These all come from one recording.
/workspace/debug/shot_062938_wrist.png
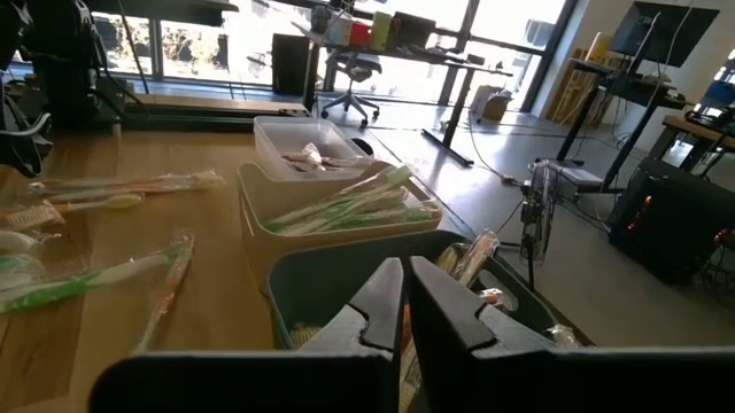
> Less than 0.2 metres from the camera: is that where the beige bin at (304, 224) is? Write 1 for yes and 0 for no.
0
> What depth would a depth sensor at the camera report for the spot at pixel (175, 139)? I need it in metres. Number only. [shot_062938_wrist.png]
0.58
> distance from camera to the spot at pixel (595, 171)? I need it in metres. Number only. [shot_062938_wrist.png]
3.34
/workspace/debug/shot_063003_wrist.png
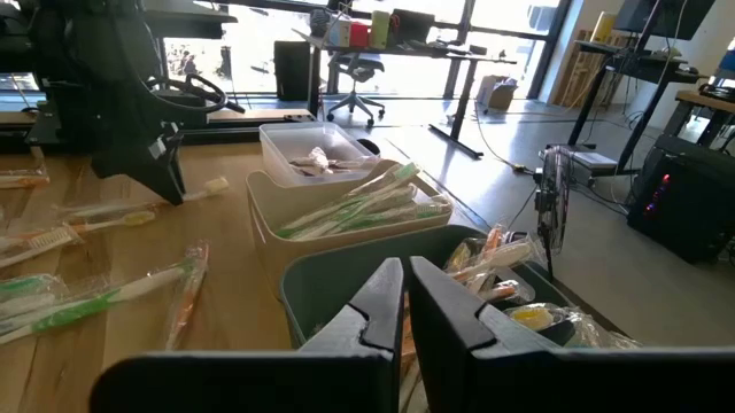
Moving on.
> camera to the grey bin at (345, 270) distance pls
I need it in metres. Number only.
0.32
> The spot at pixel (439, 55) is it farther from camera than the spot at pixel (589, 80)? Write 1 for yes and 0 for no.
0
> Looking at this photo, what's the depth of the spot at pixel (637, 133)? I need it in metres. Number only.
2.74
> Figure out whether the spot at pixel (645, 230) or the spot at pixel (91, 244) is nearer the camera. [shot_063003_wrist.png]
spot at pixel (91, 244)
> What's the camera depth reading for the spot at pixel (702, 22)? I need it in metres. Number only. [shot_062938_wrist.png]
2.31
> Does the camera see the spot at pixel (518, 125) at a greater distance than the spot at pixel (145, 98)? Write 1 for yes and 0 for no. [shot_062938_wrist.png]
1
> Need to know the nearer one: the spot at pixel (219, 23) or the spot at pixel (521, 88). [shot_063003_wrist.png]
spot at pixel (219, 23)
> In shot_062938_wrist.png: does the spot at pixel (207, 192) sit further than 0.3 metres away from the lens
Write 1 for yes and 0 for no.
1
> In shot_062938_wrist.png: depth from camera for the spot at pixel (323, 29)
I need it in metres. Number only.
2.29
